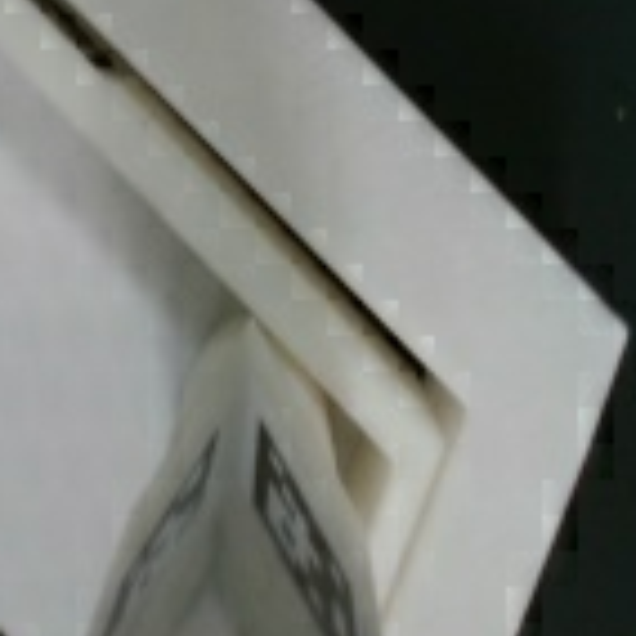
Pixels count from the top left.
The z-distance from the camera to point 387,181 is 0.117 metres.
The range from the camera to point 535,212 is 0.147 metres.
From the look of it, point 387,167 is 0.117 metres from the camera.
